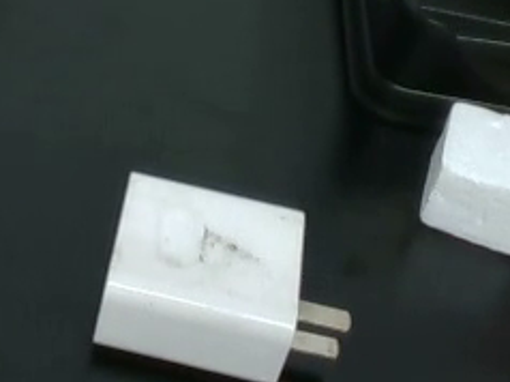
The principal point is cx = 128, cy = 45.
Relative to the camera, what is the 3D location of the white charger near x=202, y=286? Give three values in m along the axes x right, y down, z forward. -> (0.020, 0.065, 0.350)
